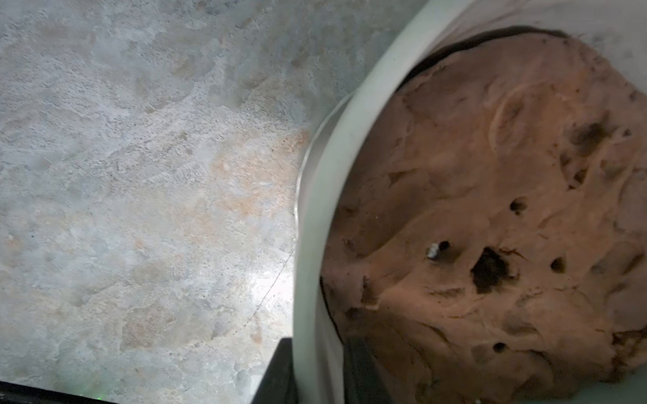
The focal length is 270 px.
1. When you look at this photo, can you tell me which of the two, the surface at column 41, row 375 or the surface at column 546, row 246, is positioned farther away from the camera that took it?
surface at column 41, row 375
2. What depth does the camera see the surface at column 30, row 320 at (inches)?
10.0
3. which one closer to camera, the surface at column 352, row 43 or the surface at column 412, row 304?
surface at column 412, row 304
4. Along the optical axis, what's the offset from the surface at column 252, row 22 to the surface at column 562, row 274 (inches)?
-3.7
